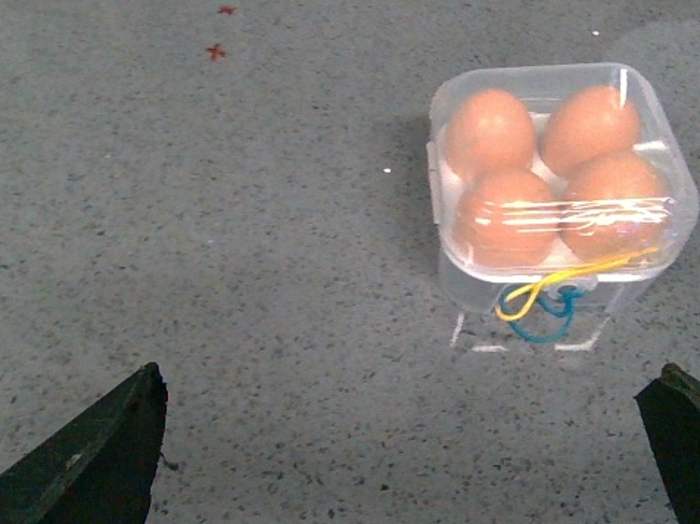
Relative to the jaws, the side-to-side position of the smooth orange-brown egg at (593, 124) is 3.9 inches to the right.
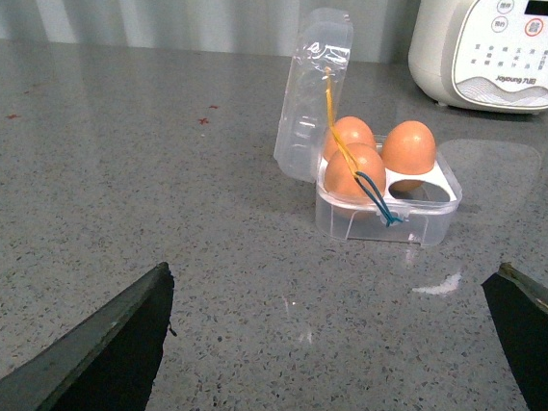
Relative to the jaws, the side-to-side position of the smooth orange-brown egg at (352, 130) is 1.3 inches to the right.
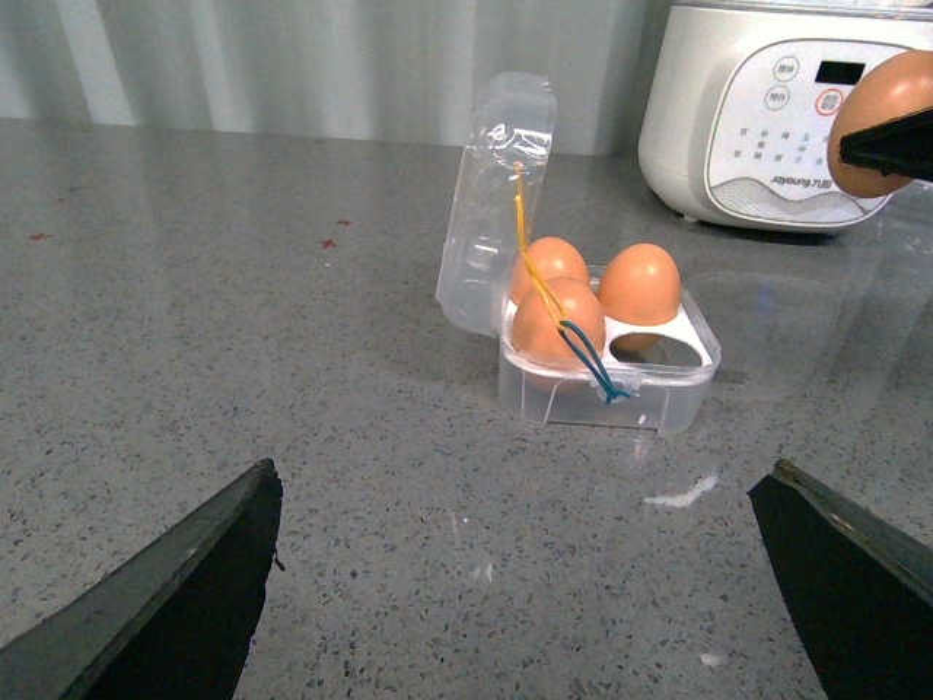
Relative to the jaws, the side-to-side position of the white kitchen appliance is 7.9 inches to the right.
